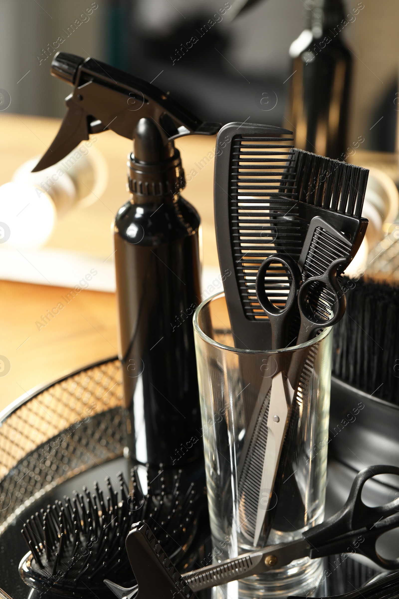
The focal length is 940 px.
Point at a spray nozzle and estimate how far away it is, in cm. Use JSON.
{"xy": [118, 111], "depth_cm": 54.1}
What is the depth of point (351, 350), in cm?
60.8
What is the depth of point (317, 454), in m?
0.514
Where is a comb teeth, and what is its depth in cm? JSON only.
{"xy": [263, 215], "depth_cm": 49.2}
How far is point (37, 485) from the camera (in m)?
0.604
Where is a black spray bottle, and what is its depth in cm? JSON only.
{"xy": [148, 256], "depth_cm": 55.8}
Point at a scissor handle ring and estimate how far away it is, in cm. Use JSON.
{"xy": [331, 287], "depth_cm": 45.0}
